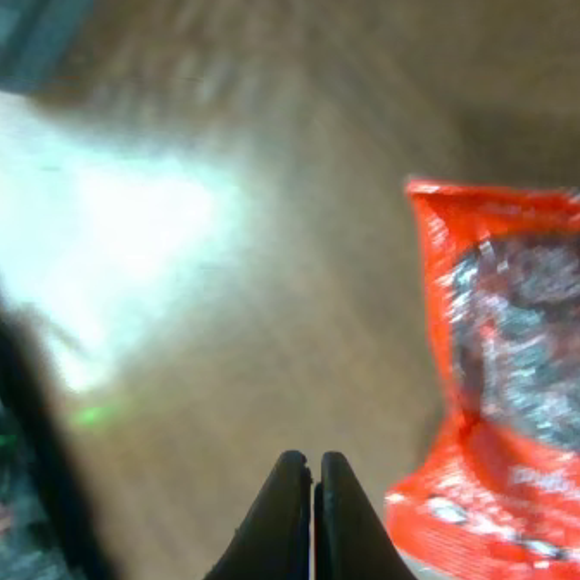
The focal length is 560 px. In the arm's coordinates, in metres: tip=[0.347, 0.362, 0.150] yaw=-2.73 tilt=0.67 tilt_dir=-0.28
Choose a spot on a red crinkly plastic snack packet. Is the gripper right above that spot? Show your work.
Red crinkly plastic snack packet: at (577, 278)
Where the gripper would land: (493, 366)
Offset right in the picture ≈ 0.027 m
Offset up in the picture ≈ 0.033 m
Picture right, in the arm's axes = (cos(yaw), sin(yaw)) = (cos(-2.73), sin(-2.73)) = (-0.916, -0.400)
Picture up, in the arm's axes = (-sin(yaw), cos(yaw)) = (0.400, -0.916)
Move = offset right × picture right + offset up × picture up = 0.027 × (-0.916, -0.400) + 0.033 × (0.400, -0.916) = (-0.012, -0.041) m
Target = tip + move = (0.347, 0.362) + (-0.012, -0.041) = (0.335, 0.321) m
Distance to move = √((-0.012)² + (-0.041)²) = 0.043 m
Lined up (within 0.02 m)? 0.043 ≥ 0.02, so no
